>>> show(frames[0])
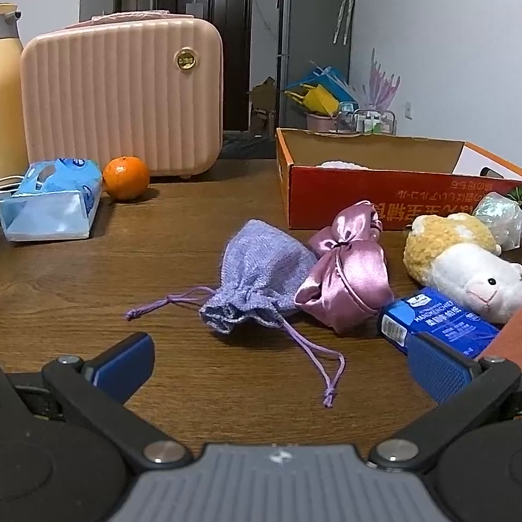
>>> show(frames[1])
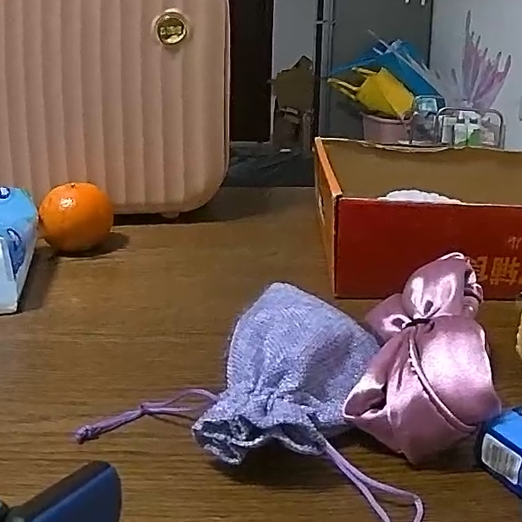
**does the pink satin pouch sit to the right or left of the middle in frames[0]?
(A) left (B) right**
(B)

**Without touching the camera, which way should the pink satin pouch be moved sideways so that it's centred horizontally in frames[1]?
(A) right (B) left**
(B)

